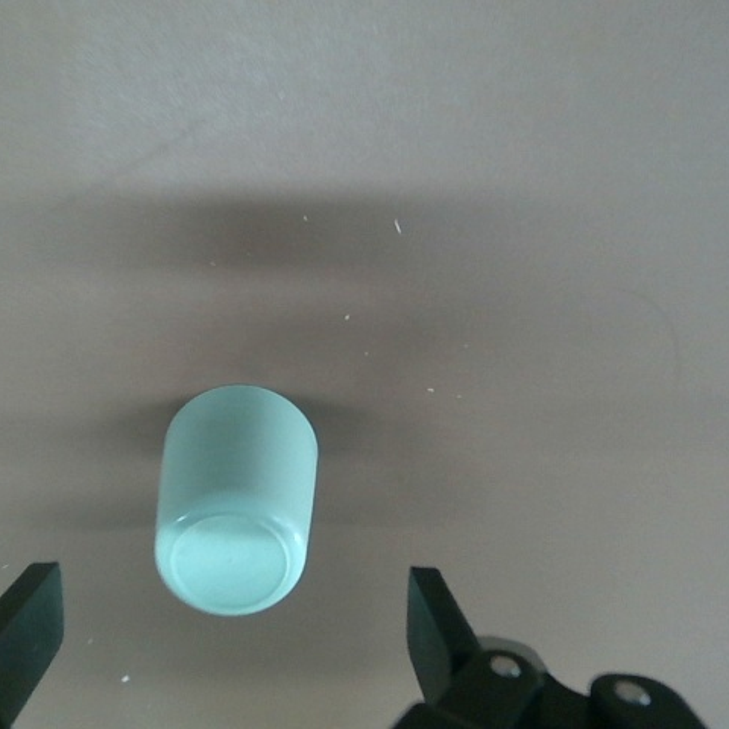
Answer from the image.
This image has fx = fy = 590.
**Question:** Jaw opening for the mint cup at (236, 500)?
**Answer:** 0.065 metres

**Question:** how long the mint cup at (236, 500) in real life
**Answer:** 0.102 metres

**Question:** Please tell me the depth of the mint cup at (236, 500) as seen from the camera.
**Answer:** 0.211 metres

